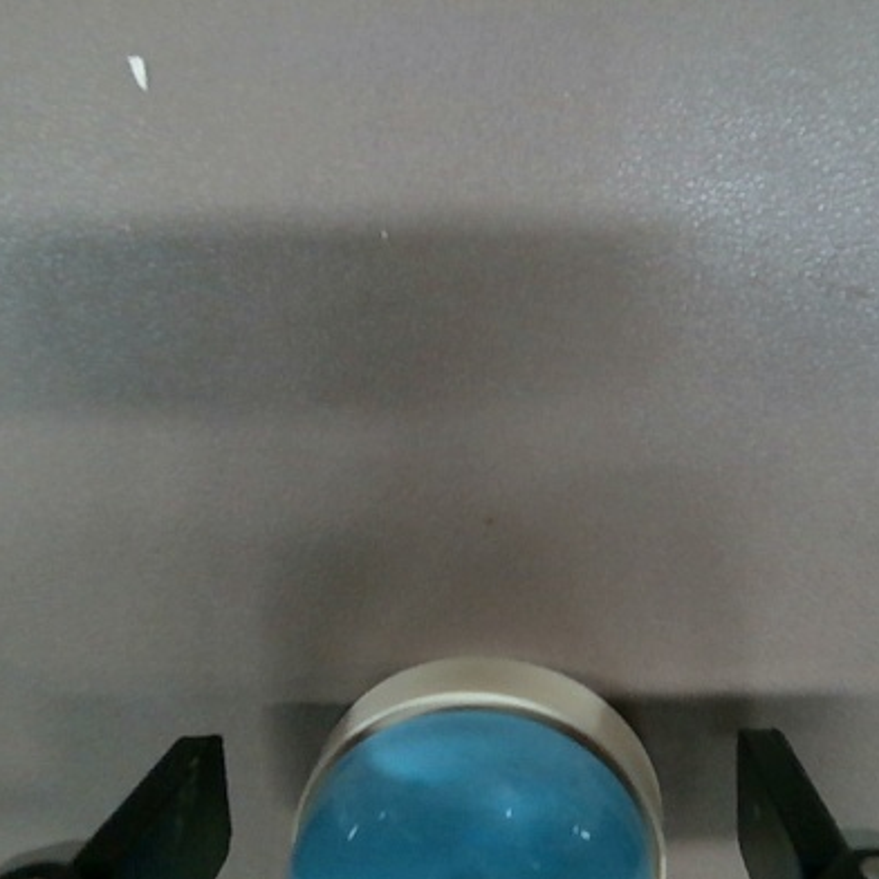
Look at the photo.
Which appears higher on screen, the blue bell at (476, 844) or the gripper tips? the gripper tips
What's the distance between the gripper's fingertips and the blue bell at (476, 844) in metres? 0.044 meters
